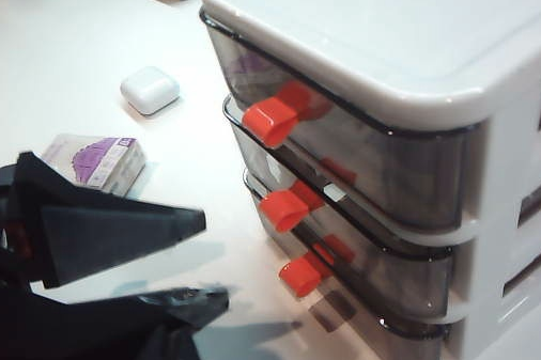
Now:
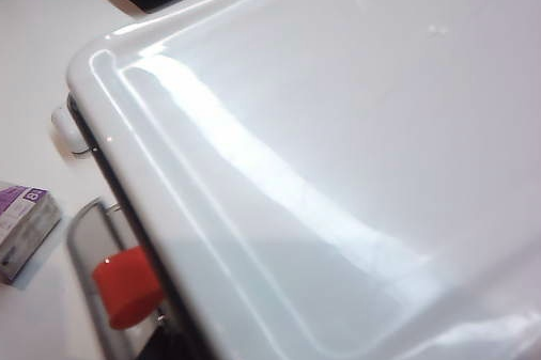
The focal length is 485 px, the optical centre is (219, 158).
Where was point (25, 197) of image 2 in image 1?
[118, 144]
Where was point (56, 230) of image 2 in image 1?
[143, 172]
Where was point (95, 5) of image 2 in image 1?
[133, 0]
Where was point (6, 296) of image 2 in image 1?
hidden
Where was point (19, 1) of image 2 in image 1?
[62, 4]
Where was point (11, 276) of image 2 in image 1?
hidden
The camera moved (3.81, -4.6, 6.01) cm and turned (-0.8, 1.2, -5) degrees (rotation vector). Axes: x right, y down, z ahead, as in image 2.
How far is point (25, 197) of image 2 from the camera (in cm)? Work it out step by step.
Match in image 1: (118, 144)
Lens distortion: small
Corrected for the turn = (118, 144) rotated by (0.8, -1.2, 5) degrees = (109, 128)
Shift in x = 109 − 25 = 84 px
Pixels from centre = 109 − 219 = -110 px
Depth = (focal length × move right − pixels from centre × move ahead) ÷ shift = (485 × 3.81 − (-110) × 6.01) ÷ 84 = (1847.85 − (-661.1)) ÷ 84 = 2508.95 ÷ 84 = 29.9 cm
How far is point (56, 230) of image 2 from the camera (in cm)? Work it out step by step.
Match in image 1: (143, 172)
Lens distortion: small
Corrected for the turn = (143, 172) rotated by (0.8, -1.2, 5) degrees = (132, 158)
Shift in x = 132 − 56 = 76 px
Pixels from centre = 132 − 219 = -87 px
Depth = (focal length × move right − pixels from centre × move ahead) ÷ shift = (485 × 3.81 − (-87) × 6.01) ÷ 76 = (1847.85 − (-522.87)) ÷ 76 = 2370.72 ÷ 76 = 31.2 cm
